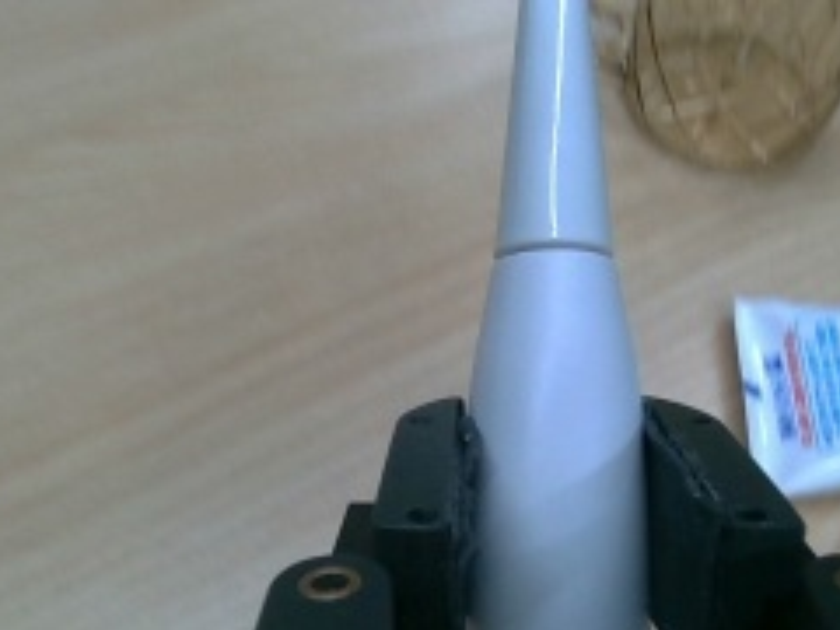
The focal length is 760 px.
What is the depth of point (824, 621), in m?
0.067
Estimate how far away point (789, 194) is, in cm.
24.7
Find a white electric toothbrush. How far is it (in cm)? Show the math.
Position in the image: (554, 435)
Endpoints: (474, 420), (642, 420)
Apparent size = 642 - 474 = 168 px
Real size ≈ 2.1 cm
Distance = focal length × real size / apparent size = 760 × 2.1 / 168 = 9.5 cm
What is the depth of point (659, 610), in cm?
9.2
